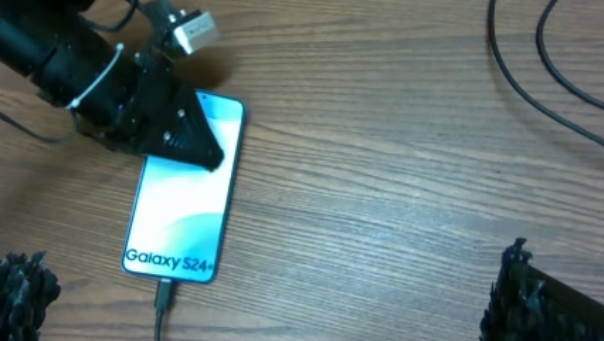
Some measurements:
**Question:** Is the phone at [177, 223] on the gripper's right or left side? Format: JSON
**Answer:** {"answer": "left"}

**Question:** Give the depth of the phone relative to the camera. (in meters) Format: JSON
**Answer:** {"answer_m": 0.373}

